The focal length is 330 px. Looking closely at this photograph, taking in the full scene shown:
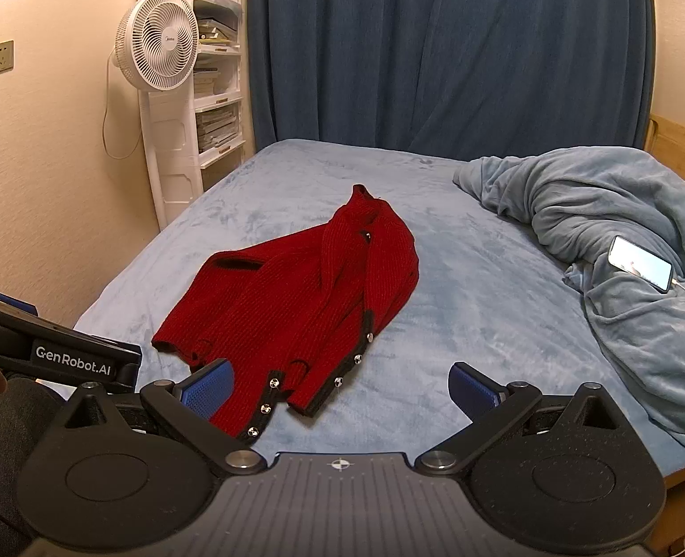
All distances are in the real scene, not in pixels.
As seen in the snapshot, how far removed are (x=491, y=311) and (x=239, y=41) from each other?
1.514m

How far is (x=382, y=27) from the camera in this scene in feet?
3.692

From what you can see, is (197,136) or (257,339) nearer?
(257,339)

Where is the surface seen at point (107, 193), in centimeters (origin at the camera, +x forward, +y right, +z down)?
(92.0, -82.1, -30.3)

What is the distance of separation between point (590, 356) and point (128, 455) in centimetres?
65.7

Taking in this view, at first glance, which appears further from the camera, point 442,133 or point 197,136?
point 442,133

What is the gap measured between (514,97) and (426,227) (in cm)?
94.3

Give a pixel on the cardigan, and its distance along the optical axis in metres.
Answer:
(300, 298), 0.506 metres

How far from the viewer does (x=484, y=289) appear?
0.620 meters

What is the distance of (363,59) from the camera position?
1229 mm

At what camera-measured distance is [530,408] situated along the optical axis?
0.237 feet

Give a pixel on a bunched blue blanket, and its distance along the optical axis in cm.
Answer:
(611,236), 51.9 cm

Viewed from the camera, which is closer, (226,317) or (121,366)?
(121,366)

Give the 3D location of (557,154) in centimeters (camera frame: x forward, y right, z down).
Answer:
(69.8, 56.3, -32.9)

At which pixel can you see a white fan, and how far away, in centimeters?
[156, 54], 66.2 centimeters

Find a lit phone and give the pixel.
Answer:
[639,262]

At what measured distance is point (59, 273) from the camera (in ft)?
2.459

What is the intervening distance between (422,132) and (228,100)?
2.868ft

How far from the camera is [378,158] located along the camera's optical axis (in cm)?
130.4

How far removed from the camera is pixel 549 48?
3.302 ft

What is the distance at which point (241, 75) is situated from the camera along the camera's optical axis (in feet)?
4.325
